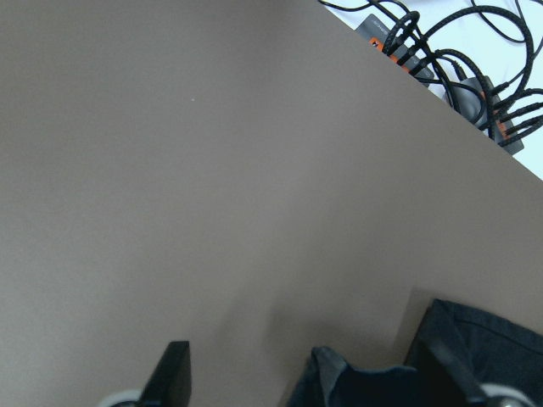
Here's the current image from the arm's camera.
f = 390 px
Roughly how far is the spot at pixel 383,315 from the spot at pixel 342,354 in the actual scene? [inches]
1.4
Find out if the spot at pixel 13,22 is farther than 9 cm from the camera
Yes.
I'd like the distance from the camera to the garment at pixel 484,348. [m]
0.276
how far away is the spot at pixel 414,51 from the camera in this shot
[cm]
35.4
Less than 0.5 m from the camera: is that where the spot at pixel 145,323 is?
Yes.
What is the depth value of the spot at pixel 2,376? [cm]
17.9
